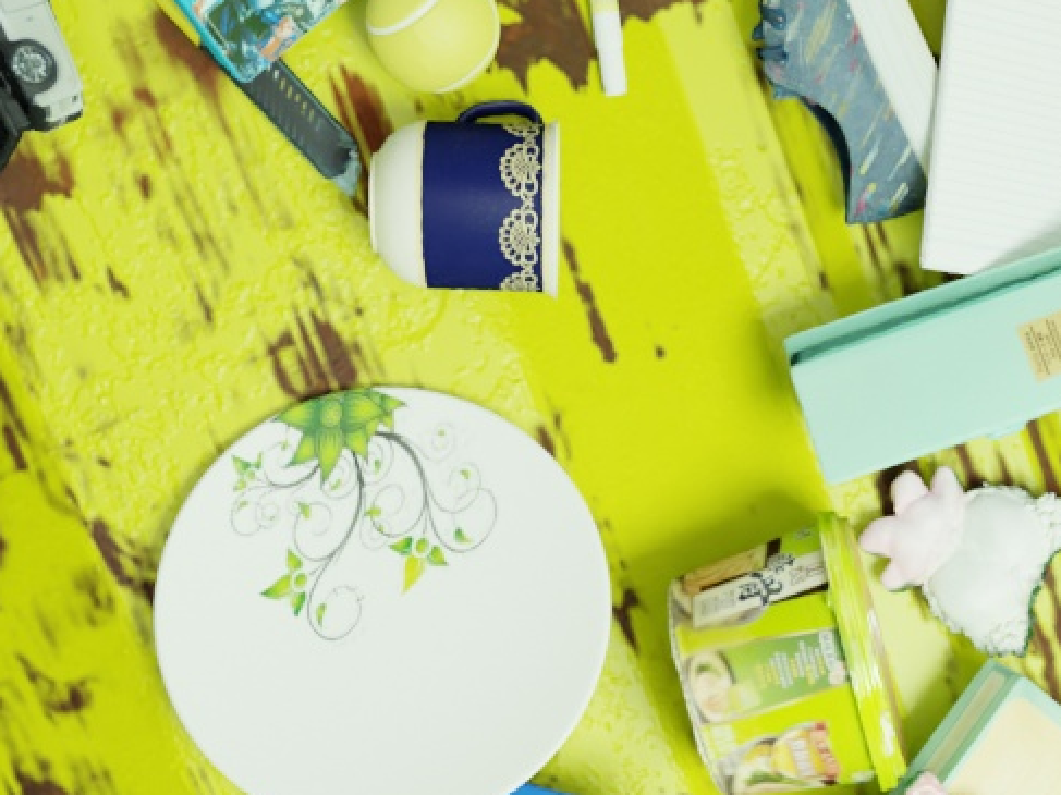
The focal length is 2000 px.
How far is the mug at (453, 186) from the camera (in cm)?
99.6
